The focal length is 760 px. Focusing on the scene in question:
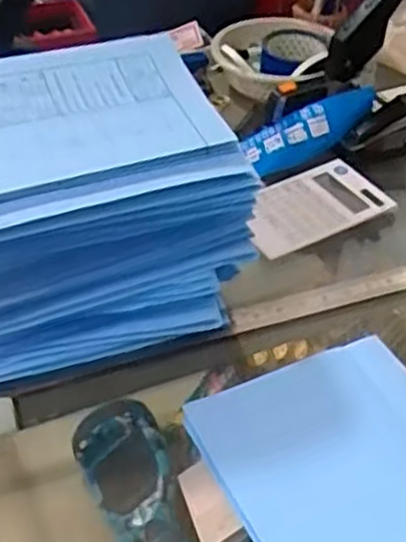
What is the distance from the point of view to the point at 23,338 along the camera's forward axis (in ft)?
2.290

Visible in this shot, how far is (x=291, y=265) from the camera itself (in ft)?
2.847

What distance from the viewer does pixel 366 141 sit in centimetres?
98.3

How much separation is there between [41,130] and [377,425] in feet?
1.254

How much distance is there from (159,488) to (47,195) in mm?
1008

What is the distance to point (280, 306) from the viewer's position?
0.780 metres

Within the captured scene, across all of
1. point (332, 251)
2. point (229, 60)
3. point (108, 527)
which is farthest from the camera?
point (108, 527)

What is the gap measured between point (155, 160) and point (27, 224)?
11.9cm

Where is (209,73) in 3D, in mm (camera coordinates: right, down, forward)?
(9, -286, 1086)

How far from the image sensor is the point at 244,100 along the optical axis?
3.530 feet

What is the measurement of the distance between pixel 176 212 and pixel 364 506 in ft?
0.977

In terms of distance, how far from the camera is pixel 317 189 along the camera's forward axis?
917mm

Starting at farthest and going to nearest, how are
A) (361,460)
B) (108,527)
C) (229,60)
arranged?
(108,527)
(229,60)
(361,460)

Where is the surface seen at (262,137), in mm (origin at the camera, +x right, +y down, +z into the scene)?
(77, -173, 976)

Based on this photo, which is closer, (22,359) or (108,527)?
(22,359)

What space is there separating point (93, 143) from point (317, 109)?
0.406m

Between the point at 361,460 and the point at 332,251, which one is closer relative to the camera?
the point at 361,460

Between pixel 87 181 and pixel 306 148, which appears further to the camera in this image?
pixel 306 148

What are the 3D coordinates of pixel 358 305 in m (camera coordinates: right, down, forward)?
(0.163, 0.035, 0.799)

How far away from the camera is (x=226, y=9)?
1218 millimetres

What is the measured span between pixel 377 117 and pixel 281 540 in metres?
0.559

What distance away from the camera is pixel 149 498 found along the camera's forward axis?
1.498 metres

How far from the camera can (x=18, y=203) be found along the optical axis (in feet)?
1.954
